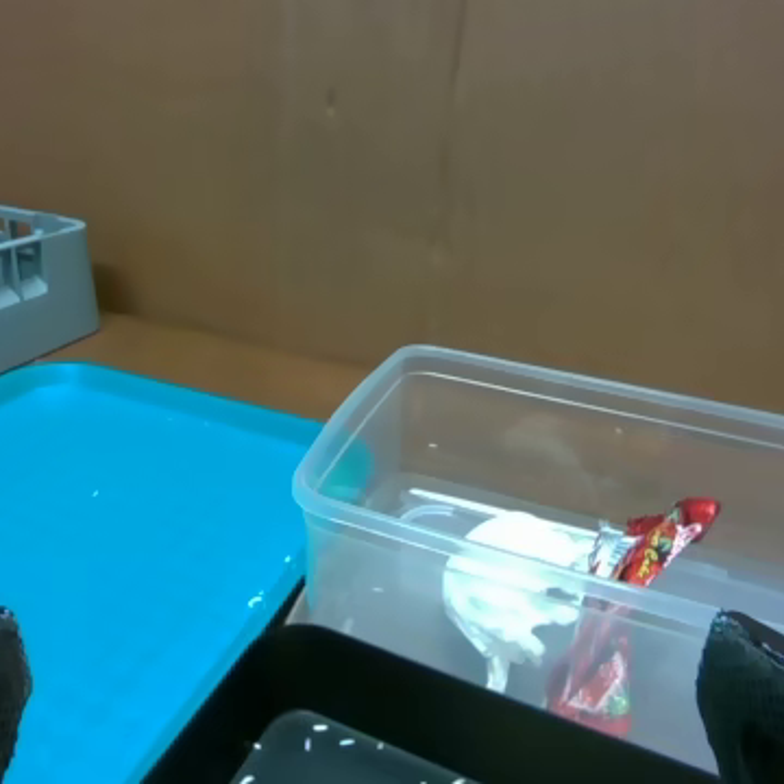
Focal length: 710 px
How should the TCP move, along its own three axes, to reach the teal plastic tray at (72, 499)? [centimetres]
17.8 centimetres left, then 17.0 centimetres down, then 29.3 centimetres forward

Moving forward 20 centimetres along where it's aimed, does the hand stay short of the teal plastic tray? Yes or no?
yes

